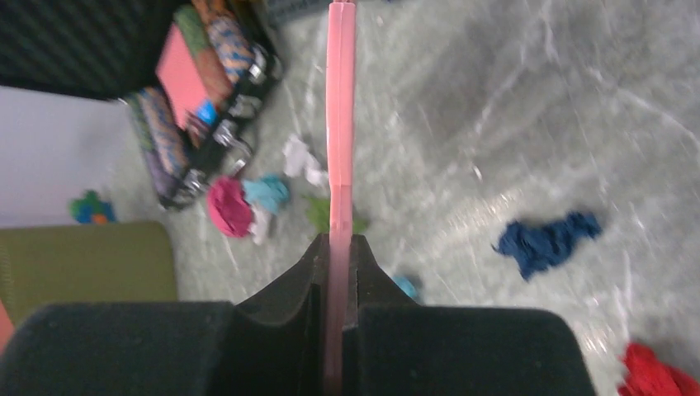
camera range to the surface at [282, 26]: 38 cm
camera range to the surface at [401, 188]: 30 cm
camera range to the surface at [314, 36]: 35 cm
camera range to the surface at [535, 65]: 23 cm
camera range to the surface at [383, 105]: 31 cm
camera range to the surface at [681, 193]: 19 cm
